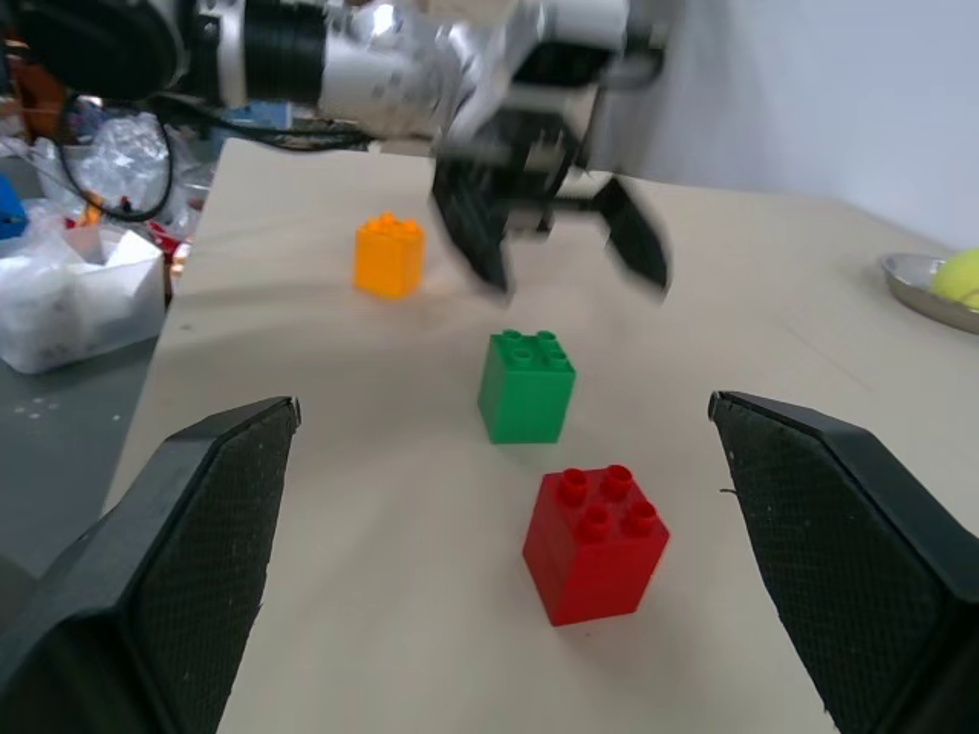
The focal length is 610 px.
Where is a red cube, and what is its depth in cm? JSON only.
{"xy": [597, 545], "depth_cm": 17.5}
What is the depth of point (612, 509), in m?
0.187
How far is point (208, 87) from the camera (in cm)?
29.8
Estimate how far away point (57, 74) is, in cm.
24.4
